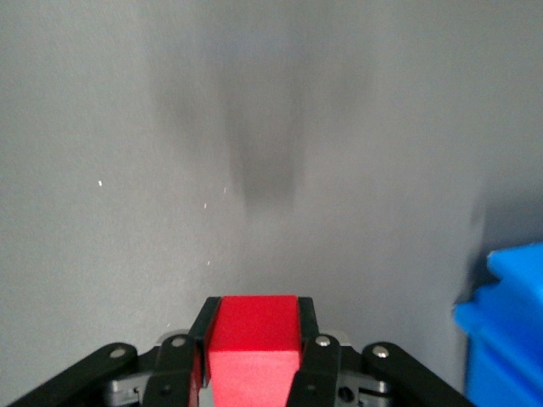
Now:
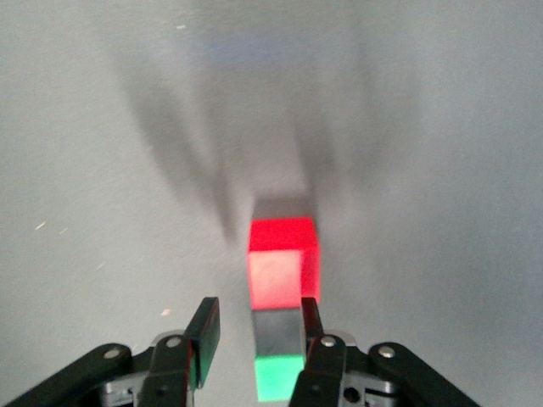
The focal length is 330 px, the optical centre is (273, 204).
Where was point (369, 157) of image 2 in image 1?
hidden
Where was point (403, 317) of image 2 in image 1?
out of view
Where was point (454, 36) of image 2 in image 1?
[356, 283]
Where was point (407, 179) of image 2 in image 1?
hidden
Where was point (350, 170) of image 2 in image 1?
hidden
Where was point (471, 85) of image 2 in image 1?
[363, 307]
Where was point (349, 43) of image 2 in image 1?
[300, 282]
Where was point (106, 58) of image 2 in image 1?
[153, 274]
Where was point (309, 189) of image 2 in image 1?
hidden
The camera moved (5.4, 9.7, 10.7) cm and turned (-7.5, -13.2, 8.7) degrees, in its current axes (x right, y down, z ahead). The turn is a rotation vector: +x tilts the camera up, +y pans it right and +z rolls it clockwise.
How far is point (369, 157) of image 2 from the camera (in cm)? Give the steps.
Same point in image 1: hidden, so can't triangulate
Depth ~ 17.6 cm
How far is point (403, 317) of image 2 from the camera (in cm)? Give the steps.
Same point in image 1: out of view, so can't triangulate
Depth ~ 21.7 cm
